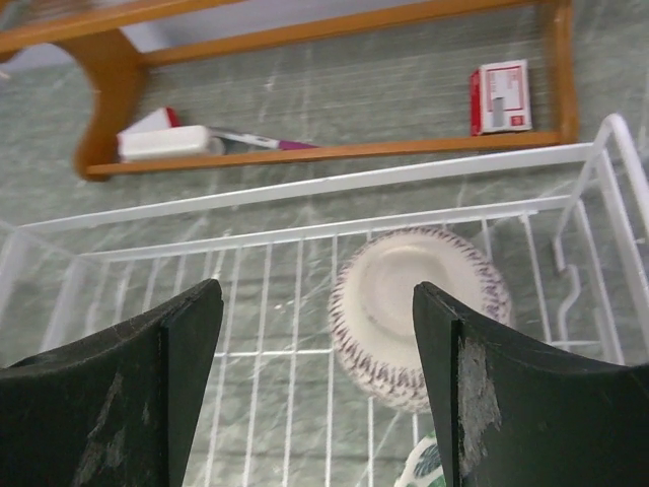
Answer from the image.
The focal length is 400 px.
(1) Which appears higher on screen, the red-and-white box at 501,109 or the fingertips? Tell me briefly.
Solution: The red-and-white box at 501,109 is higher in the photo.
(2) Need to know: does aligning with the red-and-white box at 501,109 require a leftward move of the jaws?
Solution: no
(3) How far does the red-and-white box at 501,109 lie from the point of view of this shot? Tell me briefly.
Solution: Roughly 0.324 meters from the viewpoint.
